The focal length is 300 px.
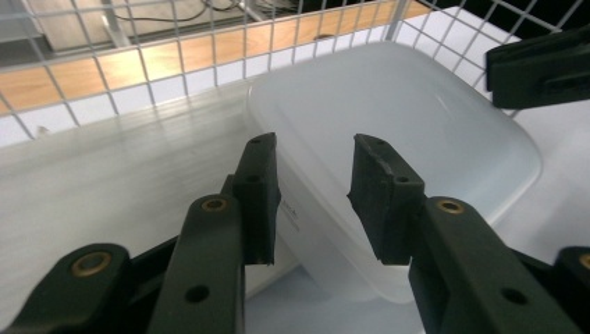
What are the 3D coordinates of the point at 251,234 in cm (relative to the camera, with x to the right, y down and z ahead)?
(-1.2, 1.8, 7.9)

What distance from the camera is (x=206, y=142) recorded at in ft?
0.674

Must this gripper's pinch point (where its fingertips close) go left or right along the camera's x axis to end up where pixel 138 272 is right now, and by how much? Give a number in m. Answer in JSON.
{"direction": "left", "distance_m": 0.043}

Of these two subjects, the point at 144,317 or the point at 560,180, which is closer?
the point at 144,317

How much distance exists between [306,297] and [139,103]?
179 millimetres

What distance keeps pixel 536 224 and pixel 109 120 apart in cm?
31.1

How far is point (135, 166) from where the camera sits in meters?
0.184

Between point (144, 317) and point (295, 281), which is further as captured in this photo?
point (295, 281)

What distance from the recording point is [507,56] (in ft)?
0.503

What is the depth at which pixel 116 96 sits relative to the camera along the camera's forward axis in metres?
0.225

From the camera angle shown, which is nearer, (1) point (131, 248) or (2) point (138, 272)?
(2) point (138, 272)

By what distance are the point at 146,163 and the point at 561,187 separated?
0.317 metres

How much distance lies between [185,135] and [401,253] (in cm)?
16.7

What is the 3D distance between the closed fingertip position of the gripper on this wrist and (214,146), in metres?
0.113

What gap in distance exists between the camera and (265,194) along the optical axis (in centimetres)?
7.7

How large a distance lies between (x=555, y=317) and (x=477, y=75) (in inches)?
14.47

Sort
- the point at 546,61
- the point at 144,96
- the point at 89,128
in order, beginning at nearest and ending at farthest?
the point at 546,61, the point at 89,128, the point at 144,96

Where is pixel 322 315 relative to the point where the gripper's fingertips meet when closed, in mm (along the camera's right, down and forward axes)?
(4, 75, 46)

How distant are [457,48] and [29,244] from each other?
0.466 meters

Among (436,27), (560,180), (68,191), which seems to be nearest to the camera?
(68,191)

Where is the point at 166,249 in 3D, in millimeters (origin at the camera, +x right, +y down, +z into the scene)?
(-30, 19, 69)

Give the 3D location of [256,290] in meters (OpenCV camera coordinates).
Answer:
(-0.019, 0.061, 0.151)

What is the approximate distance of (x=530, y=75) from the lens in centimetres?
14.5

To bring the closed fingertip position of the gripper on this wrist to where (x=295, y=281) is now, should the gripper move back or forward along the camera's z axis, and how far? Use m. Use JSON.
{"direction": "forward", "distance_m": 0.055}

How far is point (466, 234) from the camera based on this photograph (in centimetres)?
6.3

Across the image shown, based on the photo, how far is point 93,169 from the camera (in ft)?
0.589

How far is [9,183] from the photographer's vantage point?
16.6cm
